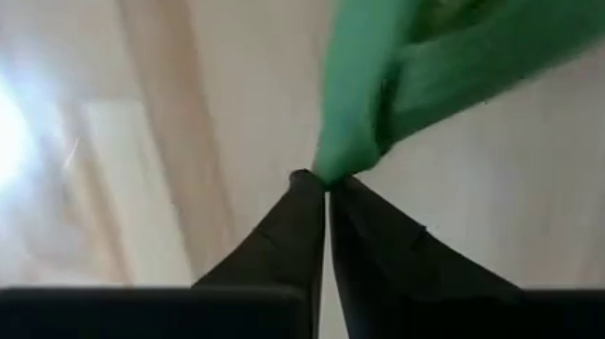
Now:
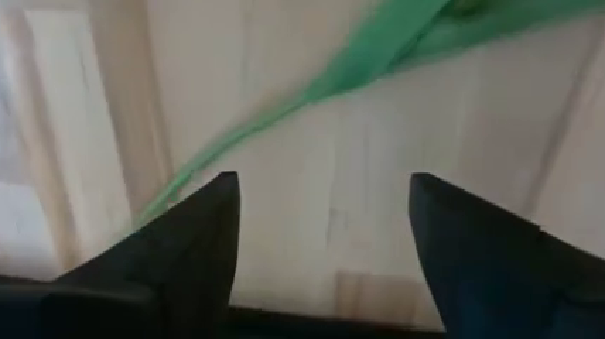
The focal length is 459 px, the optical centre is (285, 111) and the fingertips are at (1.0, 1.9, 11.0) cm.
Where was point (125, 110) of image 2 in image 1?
[188, 200]
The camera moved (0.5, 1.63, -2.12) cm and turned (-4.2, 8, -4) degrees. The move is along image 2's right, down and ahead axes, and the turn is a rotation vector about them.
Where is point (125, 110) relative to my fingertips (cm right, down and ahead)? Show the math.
Match in image 1: (188, 200)
Lens distortion: small
With the camera's turn undone = (188, 200) rotated by (4.2, -8, 4) degrees = (115, 159)
Shift in y = 159 - 110 = 49 px
Pixels from centre = 159 - 111 = 48 px
Depth = (focal length * move down - pixels from centre * move ahead) / shift = (459 * 1.63 - 48 * (-2.12)) / 49 = (748.17 - (-101.76)) / 49 = 849.93 / 49 = 17.3 cm
Right of the camera = (x - centre x) * depth / focal length = (125 - 285) * 17.3 / 459 = -6.0 cm
Down from the camera = (y - centre y) * depth / focal length = (110 - 111) * 17.3 / 459 = 0.0 cm
From the fingertips = (right, down, depth) - fingertips = (-6.0, 0.0, 17.3) - (1.0, 1.9, 11.0) = (-7.0, -1.9, 6.3) cm
If I closed now, would that point be between the fingertips? no
